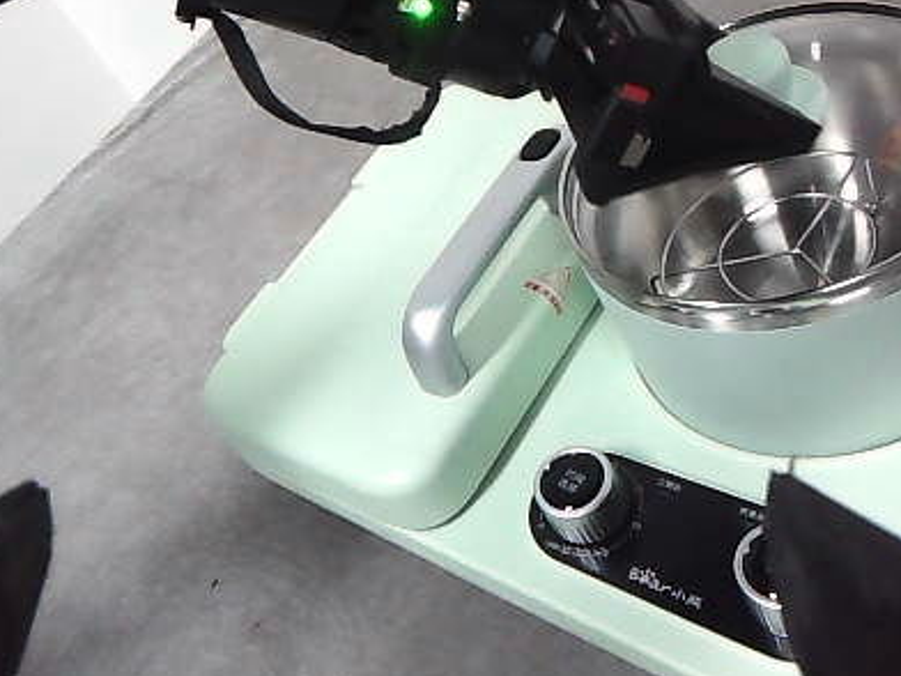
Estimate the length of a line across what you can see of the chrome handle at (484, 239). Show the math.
True size ≈ 12.5 cm
Opposite edges: (419, 382), (532, 136)
Size in pixels = √((532 − 419)² + (382 − 136)²) = 271 px
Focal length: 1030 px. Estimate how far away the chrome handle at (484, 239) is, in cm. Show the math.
Depth = focal length × true size / size in pixels = 1030 × 12.5 / 271 = 47.5 cm
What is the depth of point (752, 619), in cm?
35.6
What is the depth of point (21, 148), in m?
1.569
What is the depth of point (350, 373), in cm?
48.3
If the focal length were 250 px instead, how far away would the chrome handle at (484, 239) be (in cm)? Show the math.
Depth = focal length × true size / size in pixels = 250 × 12.5 / 271 = 11.5 cm
